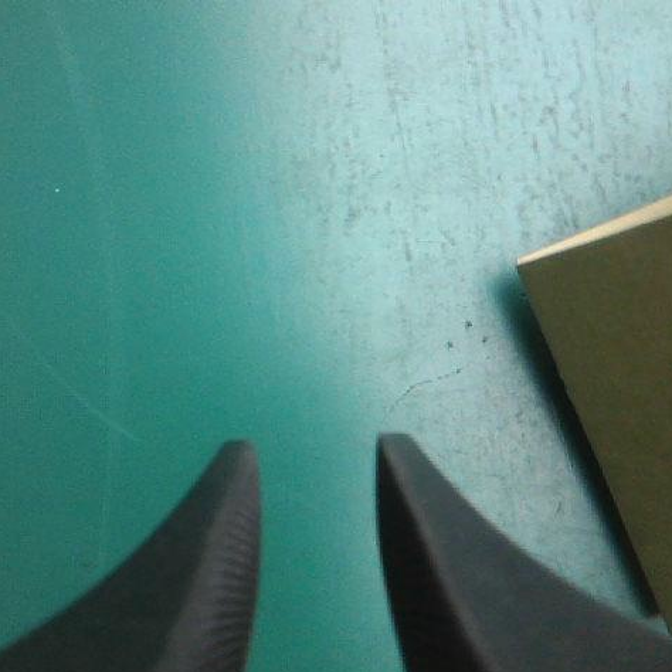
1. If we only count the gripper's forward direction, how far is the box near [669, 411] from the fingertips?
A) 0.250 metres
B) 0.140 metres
B)
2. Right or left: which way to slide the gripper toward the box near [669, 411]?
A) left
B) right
B)
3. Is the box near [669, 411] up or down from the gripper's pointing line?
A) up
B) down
B)
